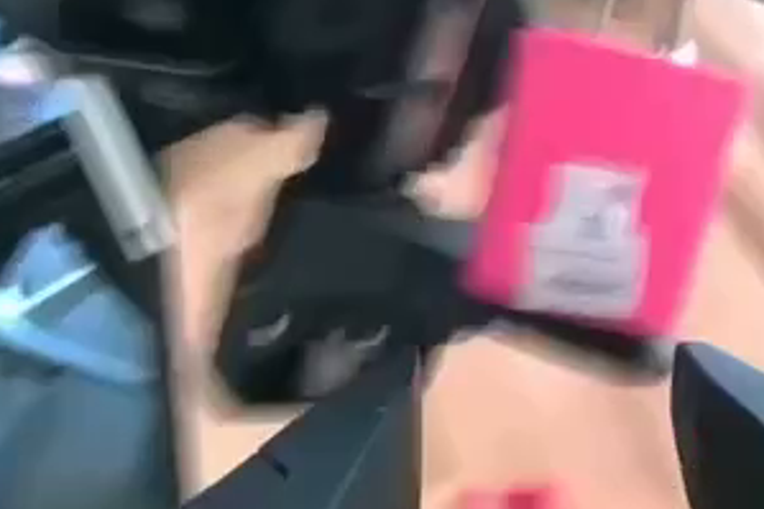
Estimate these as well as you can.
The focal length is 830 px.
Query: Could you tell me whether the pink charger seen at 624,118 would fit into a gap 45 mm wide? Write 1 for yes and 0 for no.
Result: 1
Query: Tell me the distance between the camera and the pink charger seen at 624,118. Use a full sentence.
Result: The pink charger seen at 624,118 has a depth from the camera of 123 mm.
